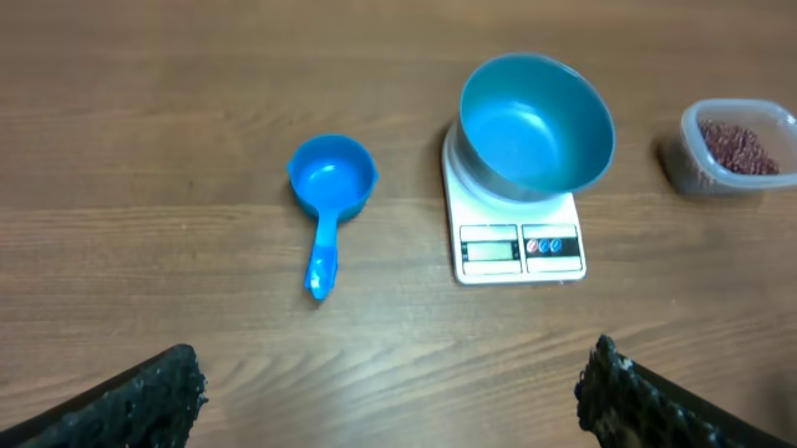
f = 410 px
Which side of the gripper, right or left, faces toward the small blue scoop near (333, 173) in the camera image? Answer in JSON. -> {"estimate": "left"}
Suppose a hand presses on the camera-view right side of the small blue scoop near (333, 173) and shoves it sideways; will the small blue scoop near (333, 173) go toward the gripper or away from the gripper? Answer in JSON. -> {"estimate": "away from the gripper"}
